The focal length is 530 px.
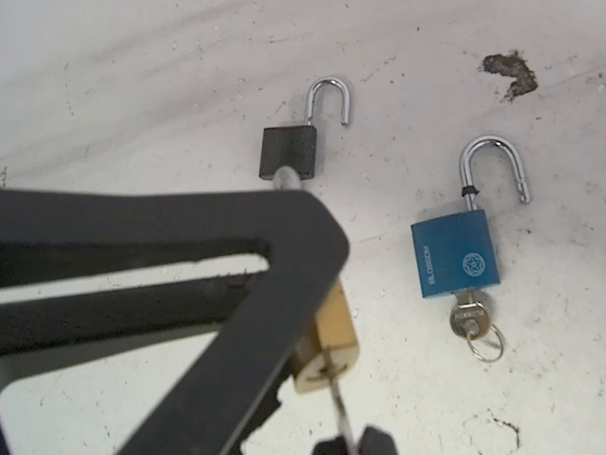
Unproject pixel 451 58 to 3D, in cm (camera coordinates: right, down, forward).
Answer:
(8.5, -9.0, 28.2)

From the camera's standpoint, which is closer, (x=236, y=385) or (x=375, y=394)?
(x=236, y=385)

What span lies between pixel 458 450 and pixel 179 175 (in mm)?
218

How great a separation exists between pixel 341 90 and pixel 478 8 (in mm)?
90

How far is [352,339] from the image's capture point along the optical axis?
95 millimetres

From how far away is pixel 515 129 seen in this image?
262mm

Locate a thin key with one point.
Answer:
[343, 416]

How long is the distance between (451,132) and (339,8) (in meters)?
0.108

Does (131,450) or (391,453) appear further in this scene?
(391,453)

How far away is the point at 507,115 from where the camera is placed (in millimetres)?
265

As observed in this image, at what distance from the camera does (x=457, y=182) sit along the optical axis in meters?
0.270

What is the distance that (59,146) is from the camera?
0.390m

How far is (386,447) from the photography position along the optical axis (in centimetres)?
9.1

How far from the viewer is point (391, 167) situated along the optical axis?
0.286 meters

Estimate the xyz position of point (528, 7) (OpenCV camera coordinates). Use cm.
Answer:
(12.5, -11.4, 27.0)

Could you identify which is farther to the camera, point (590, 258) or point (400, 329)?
point (400, 329)

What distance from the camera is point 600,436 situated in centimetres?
22.7
